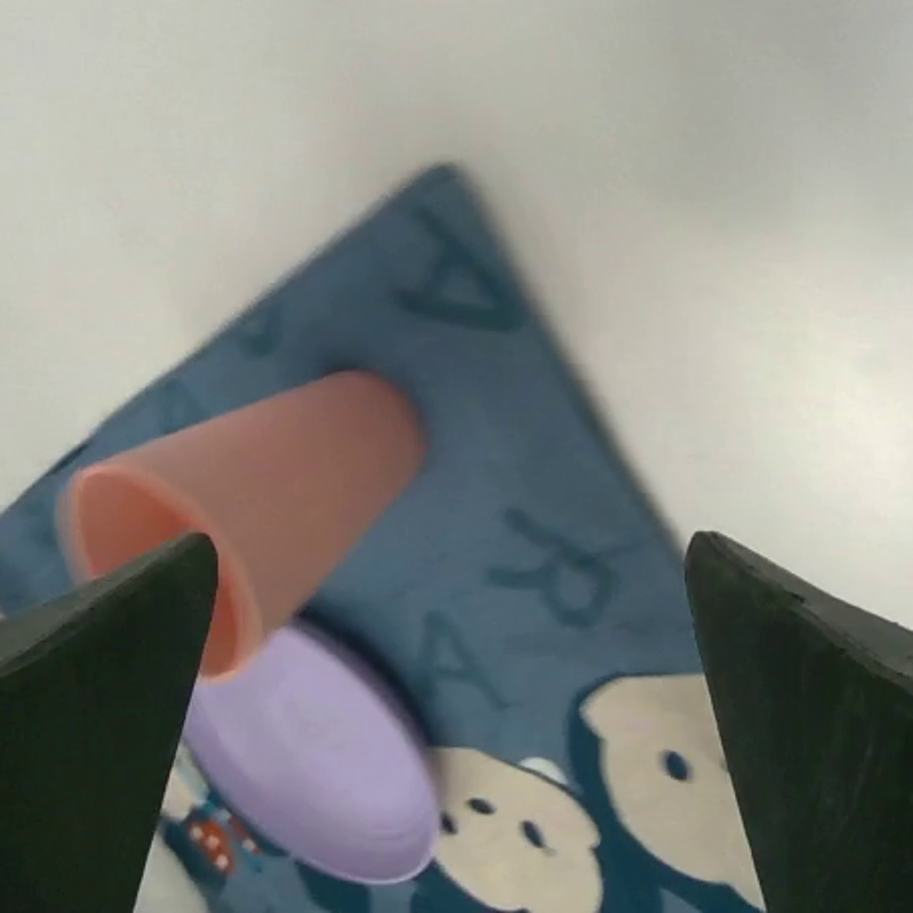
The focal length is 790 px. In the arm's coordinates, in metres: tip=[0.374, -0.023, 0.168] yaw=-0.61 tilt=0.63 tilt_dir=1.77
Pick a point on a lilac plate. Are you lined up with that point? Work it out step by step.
Lilac plate: pixel (303, 742)
Where the gripper would land if lowered vertically: (666, 319)
Error right in the picture ≈ -0.193 m
Error up in the picture ≈ -0.307 m
Picture right, in the arm's axes = (cos(yaw), sin(yaw)) = (cos(-0.61), sin(-0.61)) = (0.820, -0.573)
Picture up, in the arm's axes = (-sin(yaw), cos(yaw)) = (0.573, 0.820)
Move = error right · picture right + error up · picture up = -0.193 · (0.820, -0.573) + (-0.307) · (0.573, 0.820) = (-0.334, -0.141) m
Target = tip + move = (0.374, -0.023) + (-0.334, -0.141) = (0.040, -0.164) m
Length of the move = √((-0.334)² + (-0.141)²) = 0.363 m
Lined up (within 0.02 m)? 0.363 ≥ 0.02, so no
